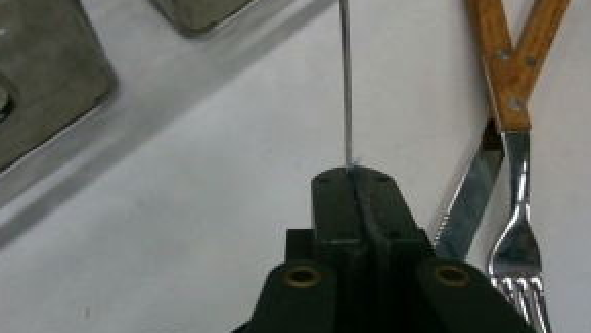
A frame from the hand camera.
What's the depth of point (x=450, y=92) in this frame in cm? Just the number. 21.0
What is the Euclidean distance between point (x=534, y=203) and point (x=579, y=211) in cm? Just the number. 2.3
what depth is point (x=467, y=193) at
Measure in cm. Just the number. 19.4
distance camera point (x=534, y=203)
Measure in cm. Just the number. 19.8
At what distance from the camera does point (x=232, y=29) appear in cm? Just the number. 20.5
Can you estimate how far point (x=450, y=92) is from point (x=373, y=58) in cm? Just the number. 4.1
